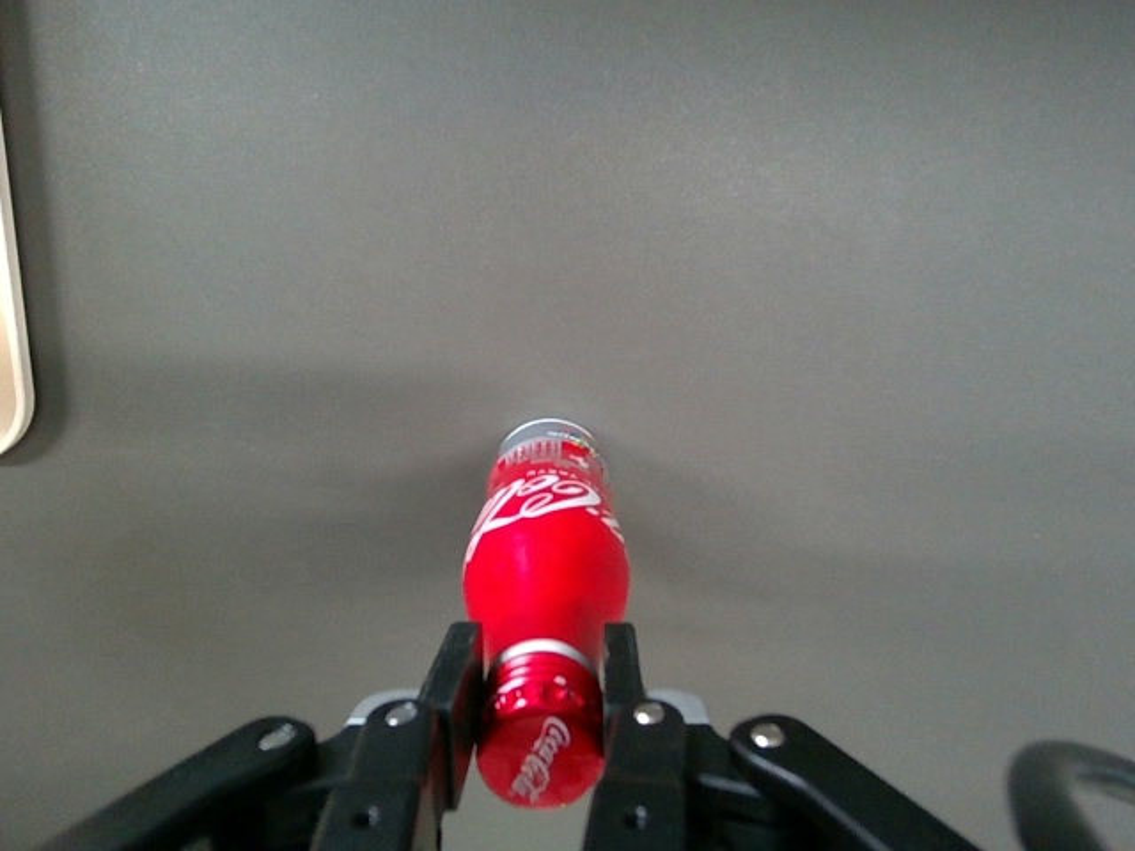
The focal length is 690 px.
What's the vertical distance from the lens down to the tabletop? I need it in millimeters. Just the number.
295
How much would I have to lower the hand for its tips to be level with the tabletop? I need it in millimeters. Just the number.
158
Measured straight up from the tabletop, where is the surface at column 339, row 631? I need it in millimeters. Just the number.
0
